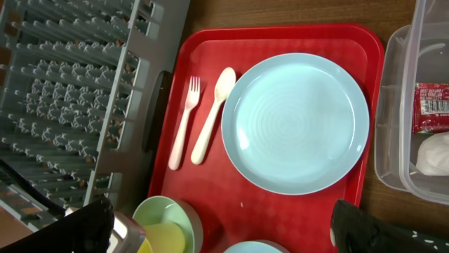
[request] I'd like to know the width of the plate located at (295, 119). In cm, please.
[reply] 18.4 centimetres
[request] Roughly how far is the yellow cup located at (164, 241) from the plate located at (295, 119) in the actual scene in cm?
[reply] 23.3 centimetres
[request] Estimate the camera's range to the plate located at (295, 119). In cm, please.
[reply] 30.2 centimetres
